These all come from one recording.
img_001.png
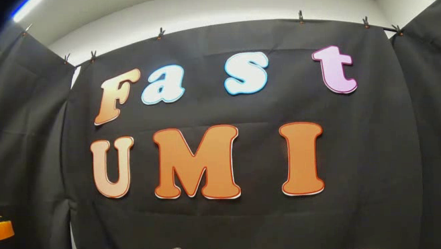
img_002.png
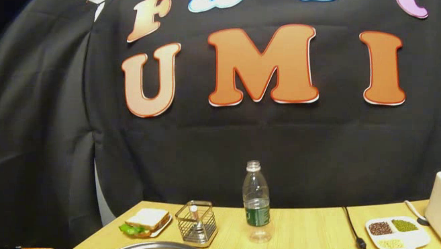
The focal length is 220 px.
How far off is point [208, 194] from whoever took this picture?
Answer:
78.6 cm.
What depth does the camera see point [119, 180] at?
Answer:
92.8 cm.
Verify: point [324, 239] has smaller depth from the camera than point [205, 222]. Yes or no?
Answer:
Yes.
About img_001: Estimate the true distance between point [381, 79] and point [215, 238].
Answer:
108.5 cm.
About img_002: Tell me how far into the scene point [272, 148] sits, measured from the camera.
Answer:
69.6 cm.
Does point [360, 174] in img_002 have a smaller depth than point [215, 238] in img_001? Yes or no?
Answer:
Yes.
